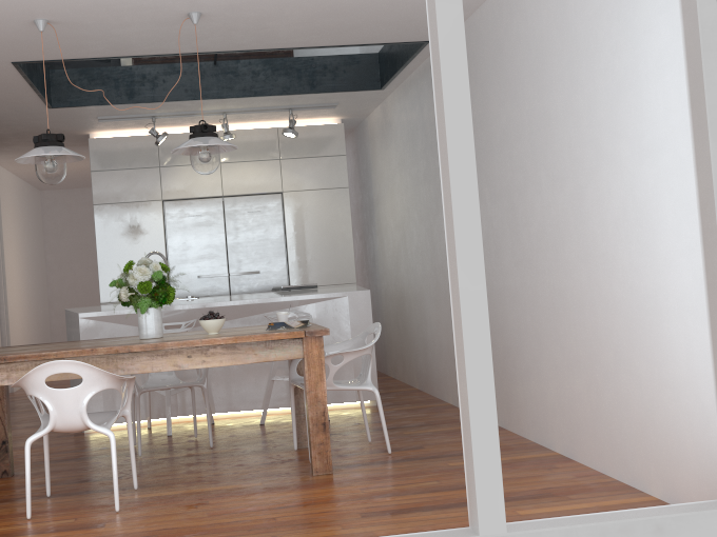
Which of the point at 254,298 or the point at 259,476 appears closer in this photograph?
the point at 259,476

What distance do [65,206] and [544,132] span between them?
9577mm

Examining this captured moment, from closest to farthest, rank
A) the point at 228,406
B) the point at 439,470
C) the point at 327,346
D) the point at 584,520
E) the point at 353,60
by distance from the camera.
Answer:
the point at 584,520 < the point at 439,470 < the point at 327,346 < the point at 228,406 < the point at 353,60

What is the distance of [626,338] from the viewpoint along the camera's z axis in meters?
4.02

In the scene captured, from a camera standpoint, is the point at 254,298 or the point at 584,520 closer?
the point at 584,520

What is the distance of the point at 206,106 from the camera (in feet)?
25.6

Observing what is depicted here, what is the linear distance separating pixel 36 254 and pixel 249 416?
6.34m

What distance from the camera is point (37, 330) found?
38.6 ft

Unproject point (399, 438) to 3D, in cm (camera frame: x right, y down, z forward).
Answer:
(24, 101, 561)

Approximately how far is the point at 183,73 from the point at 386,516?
4678mm

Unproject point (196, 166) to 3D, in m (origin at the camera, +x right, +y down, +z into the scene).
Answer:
(-0.88, -0.55, 5.04)

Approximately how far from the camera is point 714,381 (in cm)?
315

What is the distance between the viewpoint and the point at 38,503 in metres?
4.48

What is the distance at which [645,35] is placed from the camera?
365 cm

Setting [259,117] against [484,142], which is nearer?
[484,142]

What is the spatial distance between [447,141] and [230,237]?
598cm

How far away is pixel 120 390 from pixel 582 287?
2.23 m

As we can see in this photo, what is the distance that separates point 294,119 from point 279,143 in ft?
2.26

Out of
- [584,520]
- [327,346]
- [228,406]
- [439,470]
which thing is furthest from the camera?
[228,406]

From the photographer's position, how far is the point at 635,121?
12.4 feet

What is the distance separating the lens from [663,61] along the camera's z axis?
139 inches

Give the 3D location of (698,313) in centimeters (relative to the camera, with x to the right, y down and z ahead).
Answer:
(122, 16, 345)

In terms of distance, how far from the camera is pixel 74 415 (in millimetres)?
4232
